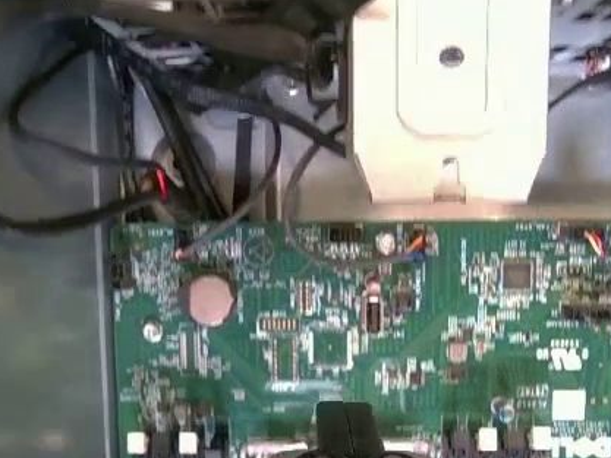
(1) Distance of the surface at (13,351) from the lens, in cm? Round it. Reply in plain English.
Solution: The surface at (13,351) is at a depth of 16 cm.
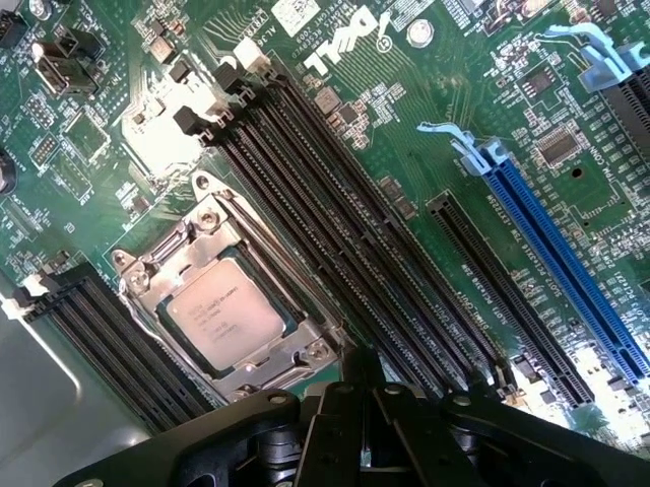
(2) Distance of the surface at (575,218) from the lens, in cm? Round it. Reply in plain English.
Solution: The surface at (575,218) is at a depth of 13 cm.
